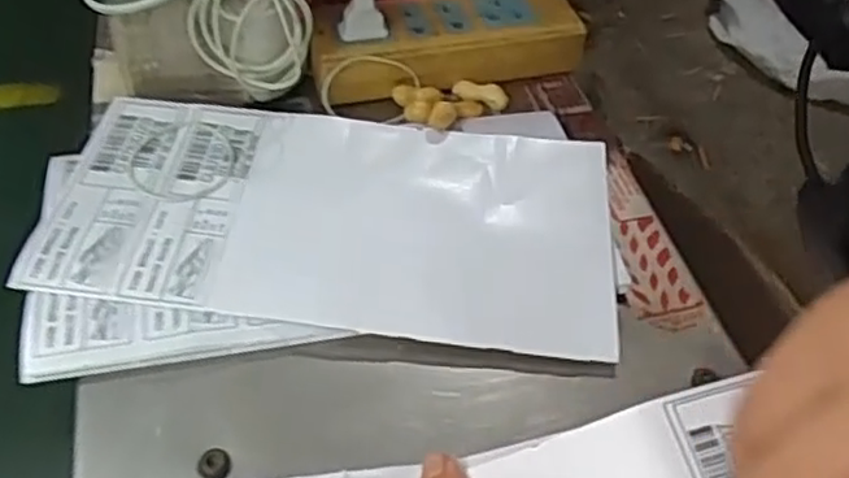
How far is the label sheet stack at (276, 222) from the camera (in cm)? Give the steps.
Edges: (12, 268), (612, 245)
True size ≈ 27.8 cm
Apparent size = √((612 - 12)² + (268 - 245)²) = 600 px
Focal length ≈ 830 px
Depth = focal length · true size / apparent size = 830 · 27.8 / 600 = 38.5 cm
